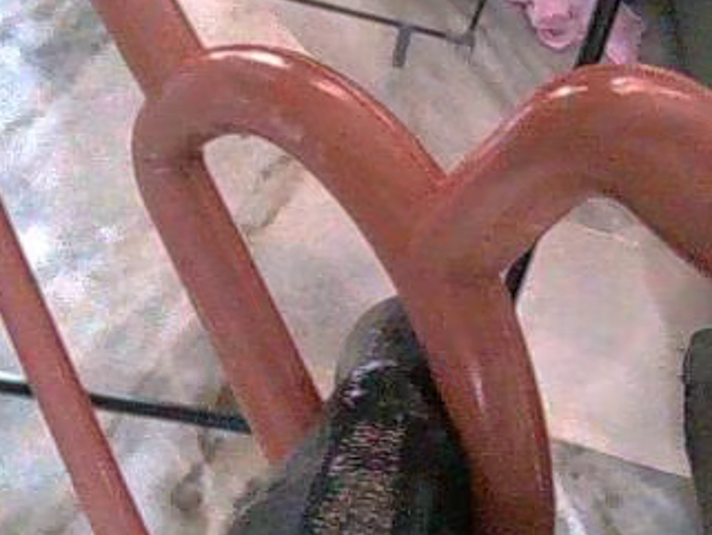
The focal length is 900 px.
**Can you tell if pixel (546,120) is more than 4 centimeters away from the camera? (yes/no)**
Yes

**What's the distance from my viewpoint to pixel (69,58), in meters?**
1.079 meters

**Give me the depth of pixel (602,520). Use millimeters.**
868 millimeters

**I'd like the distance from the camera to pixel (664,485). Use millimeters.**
897 millimeters

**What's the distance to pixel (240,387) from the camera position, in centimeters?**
10.1 centimeters

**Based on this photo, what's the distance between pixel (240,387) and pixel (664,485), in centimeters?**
88.9 centimeters

